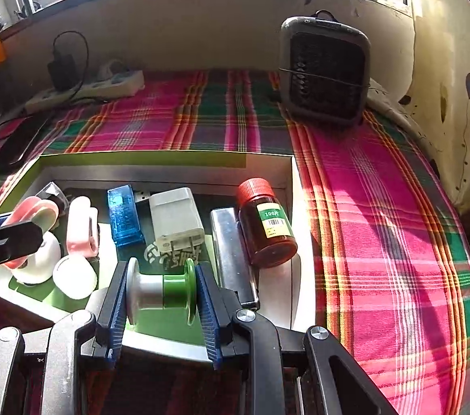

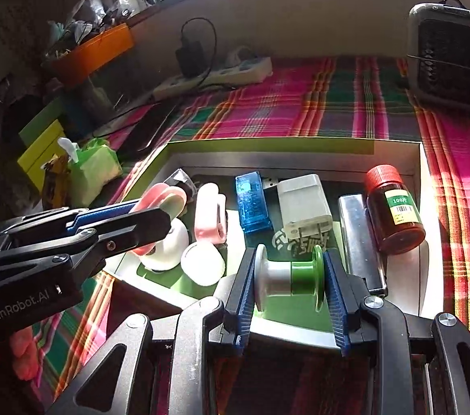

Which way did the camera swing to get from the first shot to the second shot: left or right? left
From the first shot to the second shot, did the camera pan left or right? left
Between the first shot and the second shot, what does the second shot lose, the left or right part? right
